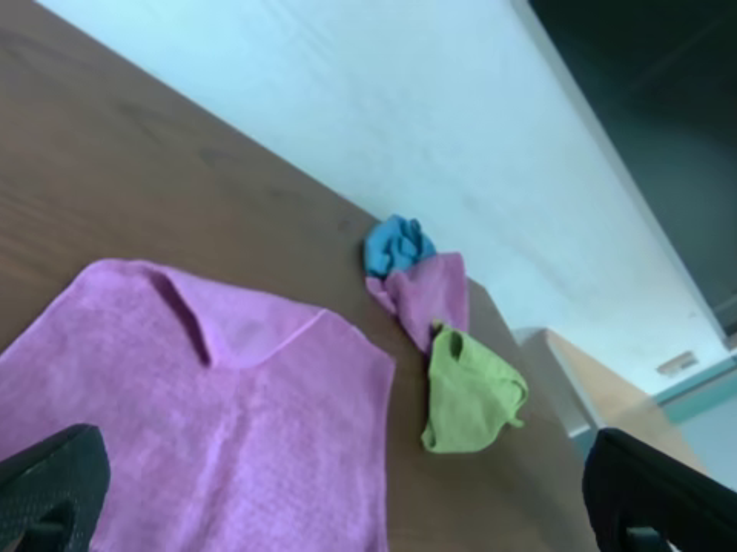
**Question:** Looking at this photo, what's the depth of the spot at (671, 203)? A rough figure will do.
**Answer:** approx. 113 cm

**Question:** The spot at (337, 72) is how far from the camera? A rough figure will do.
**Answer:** approx. 66 cm

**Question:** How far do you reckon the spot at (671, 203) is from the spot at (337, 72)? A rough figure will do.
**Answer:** approx. 86 cm

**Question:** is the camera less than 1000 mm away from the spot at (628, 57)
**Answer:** yes

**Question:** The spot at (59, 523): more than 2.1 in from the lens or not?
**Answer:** yes

